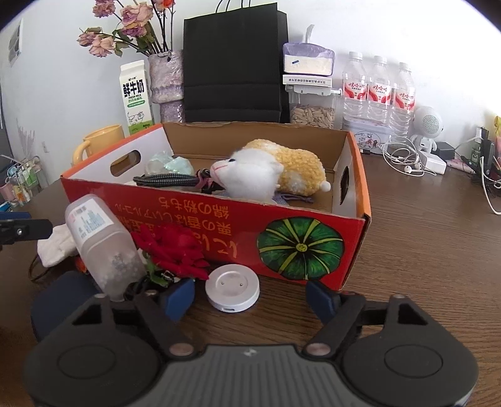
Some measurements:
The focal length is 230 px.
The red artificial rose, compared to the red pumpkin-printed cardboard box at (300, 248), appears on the left side in the image.
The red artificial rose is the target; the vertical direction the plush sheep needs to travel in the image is down.
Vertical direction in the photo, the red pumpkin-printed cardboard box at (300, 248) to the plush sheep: up.
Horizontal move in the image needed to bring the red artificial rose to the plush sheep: right.
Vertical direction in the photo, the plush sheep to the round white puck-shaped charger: down.
